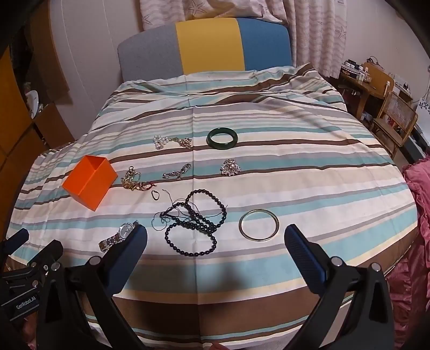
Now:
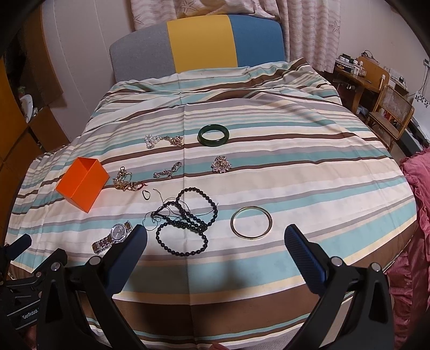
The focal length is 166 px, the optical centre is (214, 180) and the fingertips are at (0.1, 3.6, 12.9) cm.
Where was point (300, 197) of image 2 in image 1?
[307, 201]
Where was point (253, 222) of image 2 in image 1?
[260, 225]
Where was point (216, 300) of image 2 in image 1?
[223, 299]
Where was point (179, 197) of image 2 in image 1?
[189, 198]
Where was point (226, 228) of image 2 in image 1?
[234, 229]
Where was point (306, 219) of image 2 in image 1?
[312, 222]
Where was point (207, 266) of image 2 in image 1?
[216, 266]
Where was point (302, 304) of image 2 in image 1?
[307, 305]
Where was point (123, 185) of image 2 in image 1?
[131, 185]
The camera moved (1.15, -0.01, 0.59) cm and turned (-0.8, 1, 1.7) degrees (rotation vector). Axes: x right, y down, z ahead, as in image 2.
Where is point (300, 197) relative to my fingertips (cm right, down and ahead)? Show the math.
Same point in image 1: (307, 201)
Lens distortion: too large to triangulate
Depth ≈ 26.2 cm
Right of the camera ≈ 15.2 cm
Down from the camera ≈ 2.9 cm
Offset = (right, down, depth) − fingertips = (15.2, 2.9, 26.2) − (0.1, 3.6, 12.9) = (15.1, -0.7, 13.3) cm
Between the fingers? no
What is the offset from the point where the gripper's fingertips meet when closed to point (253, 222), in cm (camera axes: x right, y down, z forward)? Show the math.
Same point in image 1: (260, 225)
Lens distortion: small
Without the rotation = (260, 225) rotated by (0.8, -1, -1.7) degrees = (258, 221)
Parallax in x = 258 − 253 = 5 px, too small to triangulate
Depth ≈ 24.5 cm
Right of the camera ≈ 5.9 cm
Down from the camera ≈ 6.4 cm
Offset = (right, down, depth) − fingertips = (5.9, 6.4, 24.5) − (0.1, 3.6, 12.9) = (5.8, 2.8, 11.6) cm
Between the fingers? no
